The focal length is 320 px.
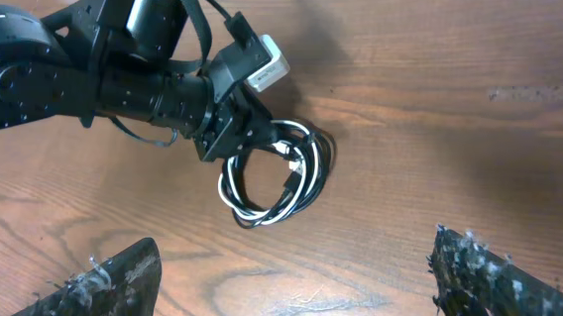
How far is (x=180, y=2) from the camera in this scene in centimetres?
25.6

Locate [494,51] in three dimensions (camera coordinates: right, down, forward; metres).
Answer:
(0.233, -0.117, 0.343)

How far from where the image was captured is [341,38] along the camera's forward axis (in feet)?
1.407

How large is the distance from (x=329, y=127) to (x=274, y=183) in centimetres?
9.6

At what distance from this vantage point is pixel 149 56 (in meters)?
0.263

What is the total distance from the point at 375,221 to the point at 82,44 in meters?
0.301

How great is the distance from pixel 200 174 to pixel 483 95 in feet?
1.151

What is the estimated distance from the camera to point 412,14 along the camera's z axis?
39.9 cm

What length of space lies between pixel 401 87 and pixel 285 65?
15.0 centimetres

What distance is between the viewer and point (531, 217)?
10.97 inches

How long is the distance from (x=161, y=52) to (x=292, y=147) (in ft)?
0.565

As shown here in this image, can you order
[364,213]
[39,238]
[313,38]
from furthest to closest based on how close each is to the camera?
[39,238], [313,38], [364,213]

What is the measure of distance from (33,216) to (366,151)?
55.7cm

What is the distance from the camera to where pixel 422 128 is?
344 millimetres

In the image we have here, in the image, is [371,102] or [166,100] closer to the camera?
[166,100]

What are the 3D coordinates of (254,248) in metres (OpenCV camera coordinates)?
(-0.031, 0.103, 0.371)

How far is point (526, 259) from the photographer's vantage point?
270 mm

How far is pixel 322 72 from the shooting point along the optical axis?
0.420 metres

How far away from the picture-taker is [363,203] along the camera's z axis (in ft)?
1.119

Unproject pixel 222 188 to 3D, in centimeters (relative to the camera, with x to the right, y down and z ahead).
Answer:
(-7.1, 3.7, 39.3)

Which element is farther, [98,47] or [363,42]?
[363,42]

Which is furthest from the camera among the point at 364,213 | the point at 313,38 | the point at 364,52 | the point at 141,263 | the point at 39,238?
the point at 39,238

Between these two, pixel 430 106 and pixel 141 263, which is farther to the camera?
pixel 430 106
